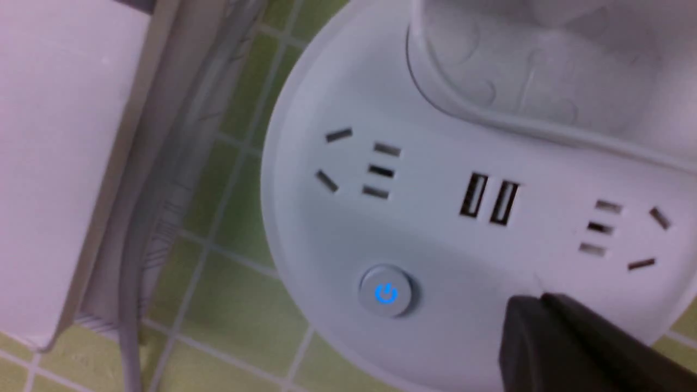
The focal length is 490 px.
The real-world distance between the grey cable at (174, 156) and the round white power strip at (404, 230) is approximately 85 millimeters.
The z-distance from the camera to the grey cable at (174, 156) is 170 millimeters.
